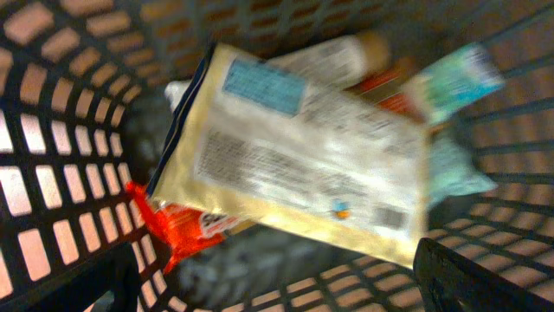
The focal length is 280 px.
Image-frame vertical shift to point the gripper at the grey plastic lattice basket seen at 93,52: Up
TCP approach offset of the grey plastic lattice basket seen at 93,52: 136mm
